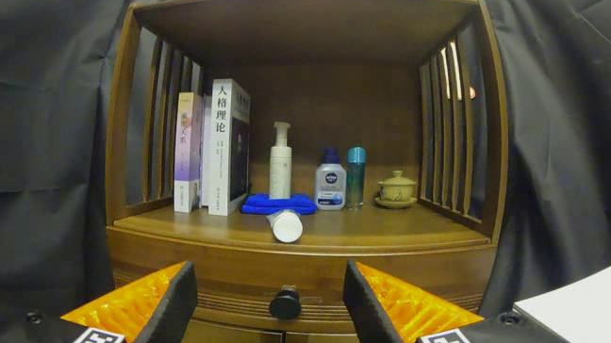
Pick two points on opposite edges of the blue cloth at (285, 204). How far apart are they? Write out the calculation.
Actual size ≈ 12.6 cm
Edge pixels: (244, 204), (314, 204)
Size in pixels = 314 - 244 = 70 px
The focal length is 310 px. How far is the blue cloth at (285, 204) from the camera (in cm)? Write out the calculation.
Distance = focal length × actual size / size in pixels = 310 × 12.6 / 70 = 55.8 cm
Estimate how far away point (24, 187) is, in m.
0.652
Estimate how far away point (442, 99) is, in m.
0.539
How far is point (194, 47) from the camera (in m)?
0.607
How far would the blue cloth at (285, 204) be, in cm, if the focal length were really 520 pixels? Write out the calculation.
Distance = focal length × actual size / size in pixels = 520 × 12.6 / 70 = 93.6 cm
